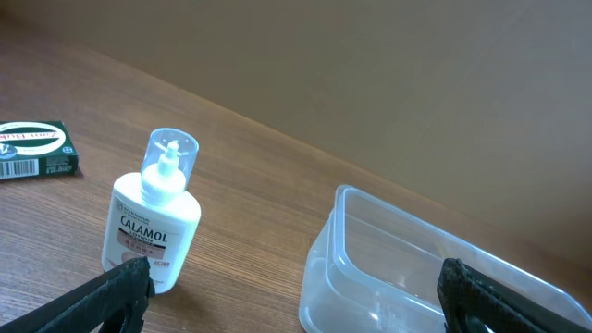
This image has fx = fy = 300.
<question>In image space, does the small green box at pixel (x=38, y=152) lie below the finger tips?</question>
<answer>Nope.</answer>
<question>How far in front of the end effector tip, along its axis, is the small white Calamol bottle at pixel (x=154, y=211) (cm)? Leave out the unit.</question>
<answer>9.0</answer>
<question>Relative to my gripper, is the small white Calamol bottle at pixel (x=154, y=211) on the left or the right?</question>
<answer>left</answer>
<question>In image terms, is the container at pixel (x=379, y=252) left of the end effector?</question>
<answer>Nope.</answer>
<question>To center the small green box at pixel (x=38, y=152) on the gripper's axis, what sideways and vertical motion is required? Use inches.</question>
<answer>9.5 left; 1.5 down</answer>
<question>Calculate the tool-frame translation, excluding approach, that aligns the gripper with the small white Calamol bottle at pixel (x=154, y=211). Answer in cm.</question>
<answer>9.1 left; 3.9 down</answer>
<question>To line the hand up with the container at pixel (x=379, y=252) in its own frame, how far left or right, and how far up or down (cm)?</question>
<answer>10.1 right; 18.4 down</answer>
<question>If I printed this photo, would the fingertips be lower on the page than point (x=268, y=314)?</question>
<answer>Nope.</answer>
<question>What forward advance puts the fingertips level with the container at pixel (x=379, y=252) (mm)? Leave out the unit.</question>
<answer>213</answer>
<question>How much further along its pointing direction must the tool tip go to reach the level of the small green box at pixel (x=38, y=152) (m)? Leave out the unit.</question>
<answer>0.183</answer>
